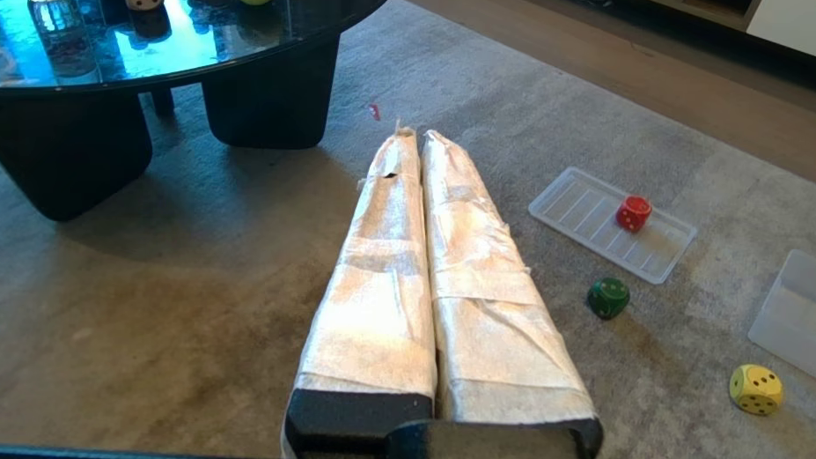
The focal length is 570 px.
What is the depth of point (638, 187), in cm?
117.3
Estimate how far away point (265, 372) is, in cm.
84.4
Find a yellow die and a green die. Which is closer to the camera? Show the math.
Yellow die: at (756, 386), depth ≈ 79.1 cm
Green die: at (607, 296), depth ≈ 90.0 cm
Compare the depths: 79.1 < 90.0
Closer: yellow die
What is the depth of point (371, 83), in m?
1.446
